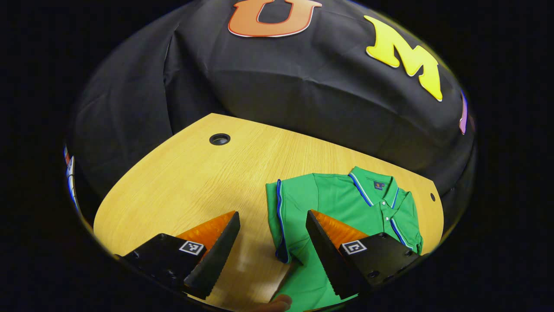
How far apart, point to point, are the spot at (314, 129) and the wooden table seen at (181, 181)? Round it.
Between the spot at (314, 129) and the wooden table seen at (181, 181), the distance is 37 cm.

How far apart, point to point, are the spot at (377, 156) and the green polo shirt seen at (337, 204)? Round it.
Between the spot at (377, 156) and the green polo shirt seen at (337, 204), the distance is 31 cm.

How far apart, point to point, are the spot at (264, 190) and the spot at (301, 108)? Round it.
Between the spot at (264, 190) and the spot at (301, 108), the distance is 28 cm.

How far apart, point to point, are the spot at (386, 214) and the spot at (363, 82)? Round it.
Between the spot at (386, 214) and the spot at (363, 82), the distance is 37 cm.

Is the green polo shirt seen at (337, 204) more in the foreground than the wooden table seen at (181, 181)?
no

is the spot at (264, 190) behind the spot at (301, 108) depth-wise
no

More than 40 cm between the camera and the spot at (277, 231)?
no

